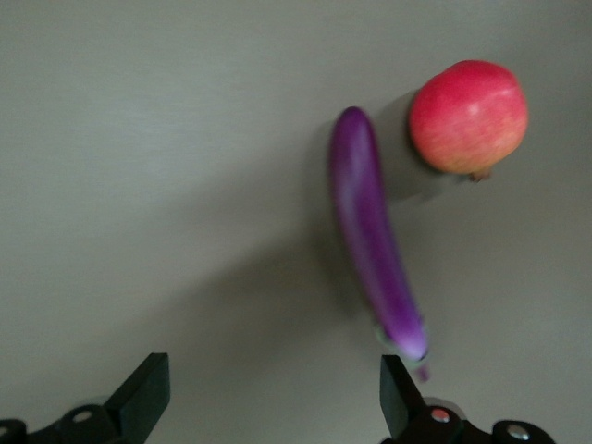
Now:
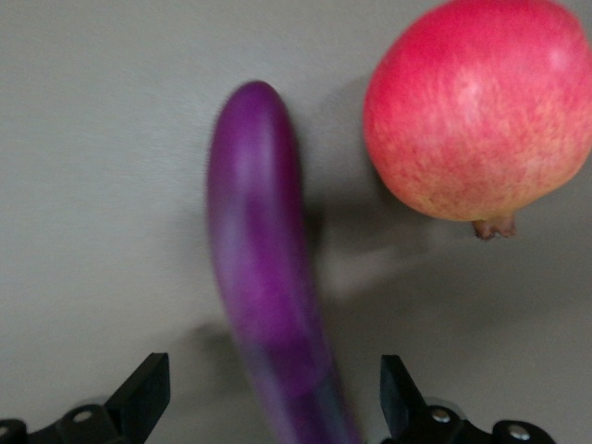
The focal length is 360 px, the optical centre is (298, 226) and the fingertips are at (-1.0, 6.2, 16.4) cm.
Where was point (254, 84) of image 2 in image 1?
[354, 109]
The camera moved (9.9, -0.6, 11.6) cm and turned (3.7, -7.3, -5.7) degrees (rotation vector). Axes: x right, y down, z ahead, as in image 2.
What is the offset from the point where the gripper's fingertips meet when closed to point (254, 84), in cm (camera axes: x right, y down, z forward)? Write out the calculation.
Match in image 1: (354, 109)
Lens distortion: small
Corrected for the turn = (354, 109) rotated by (-3.7, 7.3, 5.7) degrees = (411, 140)
Disparity in x = 411 - 254 = 157 px
Pixels from centre = 411 - 298 = 113 px
Depth = (focal length * move right - pixels from centre * move ahead) / disparity = (360 * 9.9 - 113 * 11.6) / 157 = (3564 - 1310.8) / 157 = 2253.2 / 157 = 14.4 cm
Right of the camera = (x - centre x) * depth / focal length = (254 - 298) * 14.4 / 360 = -1.8 cm
Down from the camera = (y - centre y) * depth / focal length = (84 - 226) * 14.4 / 360 = -5.7 cm
Offset = (right, down, depth) - fingertips = (-1.8, -5.7, 14.4) - (-1.0, 6.2, 16.4) = (-0.8, -11.9, -2.0) cm
Is that point where the fingertips would close? no
